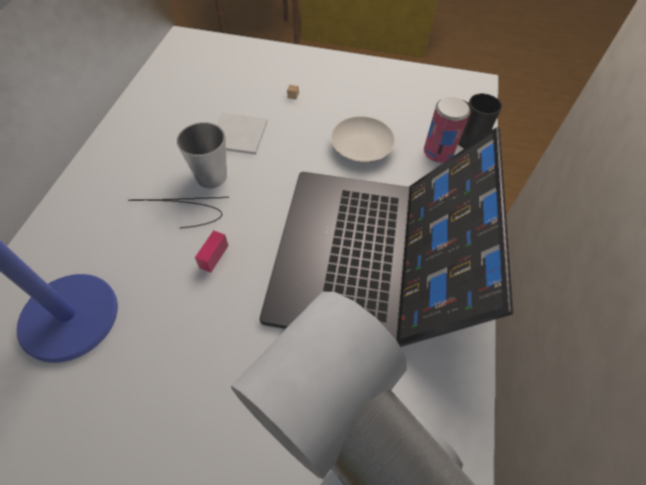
Of the two, the block seen at 211,251 and the bowl seen at 362,138, which one is farther back? The bowl is further away.
What is the depth value of the can seen at 446,128, in inches? It's 33.0 in away.
checking depth order, pixel 423,477 or pixel 526,138 nearer the camera? Looks like pixel 423,477.
